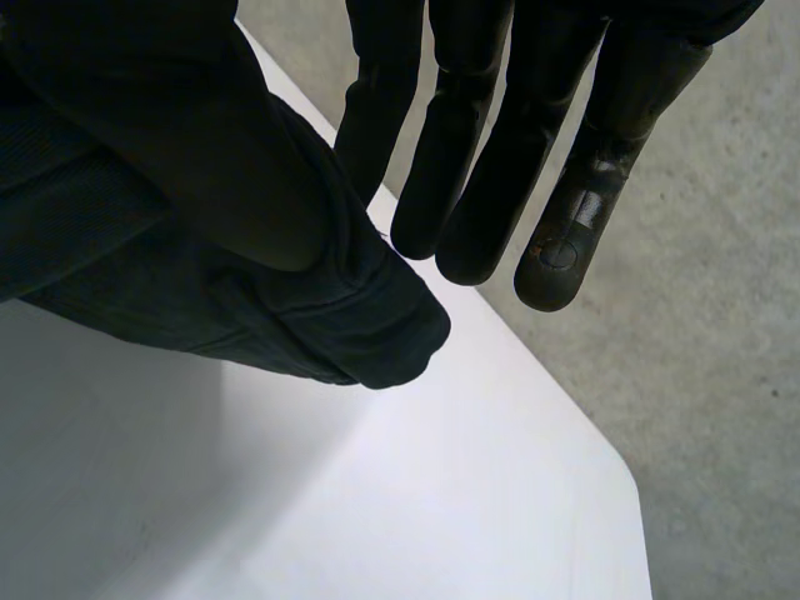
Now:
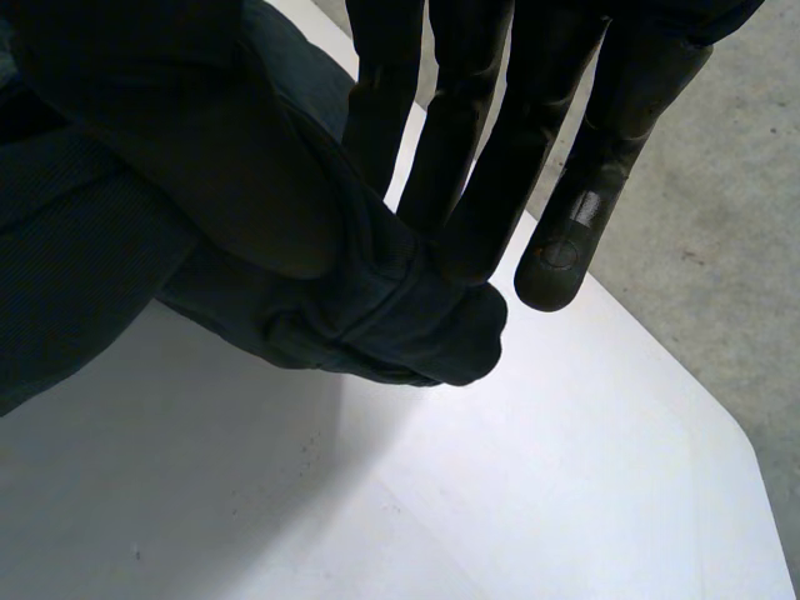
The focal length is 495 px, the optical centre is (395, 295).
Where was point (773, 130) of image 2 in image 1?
[662, 196]
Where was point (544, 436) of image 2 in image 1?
[425, 493]
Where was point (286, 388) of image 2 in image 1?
[137, 459]
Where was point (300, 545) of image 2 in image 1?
out of view
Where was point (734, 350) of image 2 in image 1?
[625, 395]
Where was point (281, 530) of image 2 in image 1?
out of view
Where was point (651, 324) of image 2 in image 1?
[553, 366]
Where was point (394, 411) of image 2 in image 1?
[261, 478]
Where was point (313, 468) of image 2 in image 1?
[154, 550]
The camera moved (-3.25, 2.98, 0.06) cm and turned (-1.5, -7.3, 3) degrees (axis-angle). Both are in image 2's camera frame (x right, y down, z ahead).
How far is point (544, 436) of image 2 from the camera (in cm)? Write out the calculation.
In image 1: (425, 493)
Lens distortion: small
With the camera's turn undone = (425, 493) rotated by (1.5, 7.3, -3) degrees = (499, 478)
Disparity in x = 499 − 544 = -45 px
Pixels from centre = 499 − 395 = 104 px
Depth = (focal length × move right − pixels from centre × move ahead) / disparity = (495 × (-3.25) − 104 × 0.06) / (-45) = (-1608.75 − 6.24) / (-45) = -1614.99 / (-45) = 35.9 cm
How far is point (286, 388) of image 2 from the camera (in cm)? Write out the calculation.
In image 1: (137, 459)
Lens distortion: small
With the camera's turn undone = (137, 459) rotated by (1.5, 7.3, -3) degrees = (222, 447)
Disparity in x = 222 − 286 = -64 px
Pixels from centre = 222 − 395 = -173 px
Depth = (focal length × move right − pixels from centre × move ahead) / disparity = (495 × (-3.25) − (-173) × 0.06) / (-64) = (-1608.75 − (-10.38)) / (-64) = -1598.37 / (-64) = 25.0 cm
